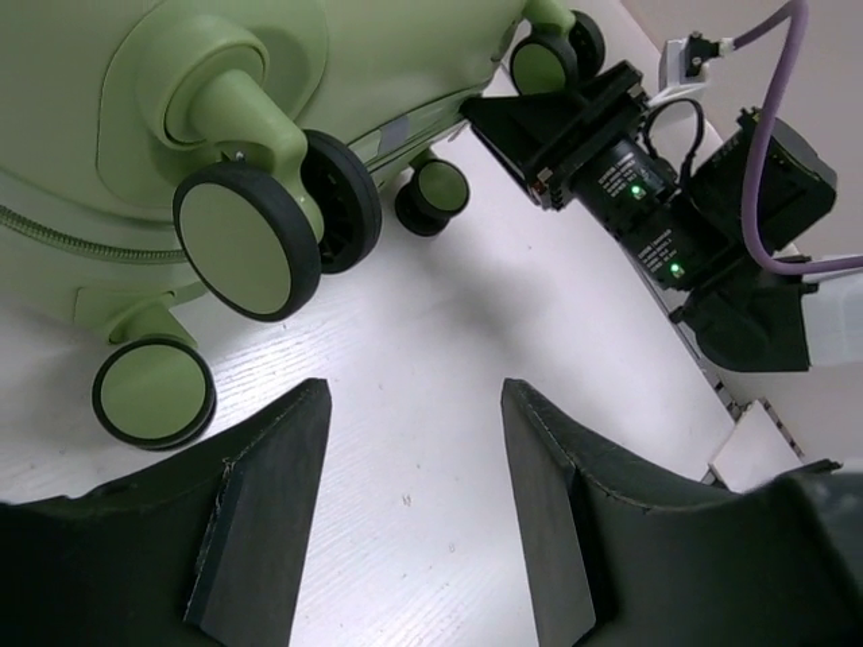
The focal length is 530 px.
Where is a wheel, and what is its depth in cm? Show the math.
Position in the image: (247, 236)
Edge pixels: (201, 170), (295, 310)
Apparent size = sqrt((295 - 201)^2 + (310 - 170)^2) = 169 px
Actual size: about 4.9 cm
Distance = focal length * actual size / apparent size = 530 * 4.9 / 169 = 15.4 cm
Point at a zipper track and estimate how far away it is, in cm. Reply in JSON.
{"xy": [139, 255], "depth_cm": 20.6}
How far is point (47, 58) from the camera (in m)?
0.13
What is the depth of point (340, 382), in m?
0.38
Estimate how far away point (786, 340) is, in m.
0.34
